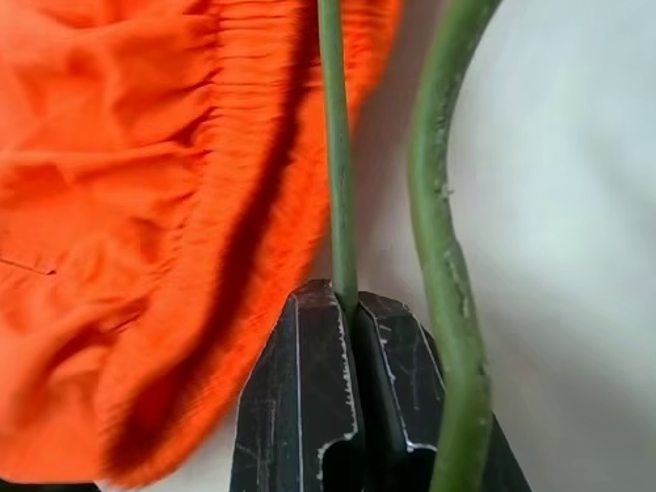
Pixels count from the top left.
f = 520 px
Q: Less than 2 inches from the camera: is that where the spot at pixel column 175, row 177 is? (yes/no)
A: No
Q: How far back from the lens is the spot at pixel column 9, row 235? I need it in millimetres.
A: It's roughly 167 millimetres from the lens.
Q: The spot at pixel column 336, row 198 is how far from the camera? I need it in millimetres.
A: The spot at pixel column 336, row 198 sits about 86 millimetres away.
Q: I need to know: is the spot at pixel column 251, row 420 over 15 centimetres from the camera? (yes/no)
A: No
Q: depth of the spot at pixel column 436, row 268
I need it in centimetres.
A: It's about 5.8 centimetres away.
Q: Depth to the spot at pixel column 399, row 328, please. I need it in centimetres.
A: 7.2 centimetres, roughly.
